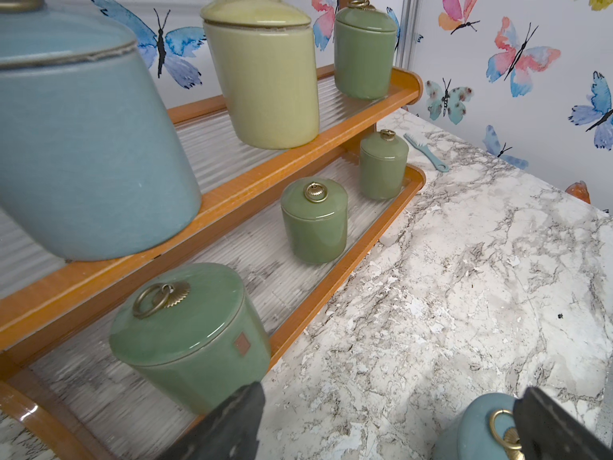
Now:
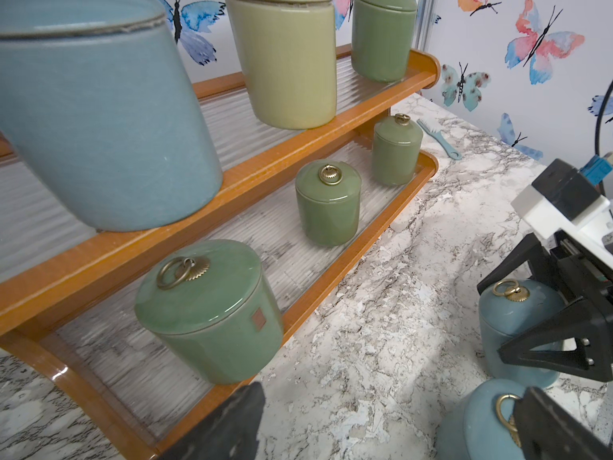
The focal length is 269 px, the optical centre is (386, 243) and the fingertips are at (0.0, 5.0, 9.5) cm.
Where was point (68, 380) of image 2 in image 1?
[38, 420]
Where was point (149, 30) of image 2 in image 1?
[118, 57]
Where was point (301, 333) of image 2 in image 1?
[289, 355]
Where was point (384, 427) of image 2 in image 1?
[378, 450]
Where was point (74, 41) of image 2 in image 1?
[35, 71]
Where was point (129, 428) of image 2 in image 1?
out of view
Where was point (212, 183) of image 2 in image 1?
[189, 206]
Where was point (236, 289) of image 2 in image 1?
[218, 313]
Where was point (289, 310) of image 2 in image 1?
[276, 332]
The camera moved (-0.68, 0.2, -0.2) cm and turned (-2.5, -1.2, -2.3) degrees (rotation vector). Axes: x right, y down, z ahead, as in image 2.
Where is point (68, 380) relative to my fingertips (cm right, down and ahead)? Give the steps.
In image 1: (38, 420)
Lens distortion: small
Corrected for the turn = (38, 420) rotated by (2.5, 1.2, 2.3) degrees = (55, 386)
Disparity in x = 55 - 68 = -13 px
Pixels from centre = 55 - 386 = -331 px
Depth = (focal length * move right - pixels from centre * move ahead) / disparity = (269 * (-0.68) - (-331) * (-0.2)) / (-13) = (-182.92 - 66.2) / (-13) = -249.12 / (-13) = 19.2 cm
Right of the camera ~ -22.8 cm
Down from the camera ~ 9.1 cm
Offset = (right, down, depth) - fingertips = (-22.8, 9.1, 19.2) - (0.0, 5.0, 9.5) = (-22.8, 4.1, 9.7) cm
Between the fingers? no
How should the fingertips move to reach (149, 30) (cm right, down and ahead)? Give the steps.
In image 1: (118, 57)
Lens distortion: small
Corrected for the turn = (118, 57) rotated by (2.5, 1.2, 2.3) degrees = (129, 32)
Disparity in x = 129 - 149 = -20 px
Pixels from centre = 129 - 386 = -257 px
Depth = (focal length * move right - pixels from centre * move ahead) / disparity = (269 * (-0.68) - (-257) * (-0.2)) / (-20) = (-182.92 - 51.4) / (-20) = -234.32 / (-20) = 11.7 cm
Right of the camera ~ -10.3 cm
Down from the camera ~ -8.7 cm
Offset = (right, down, depth) - fingertips = (-10.3, -8.7, 11.7) - (0.0, 5.0, 9.5) = (-10.3, -13.7, 2.2) cm
Between the fingers? no
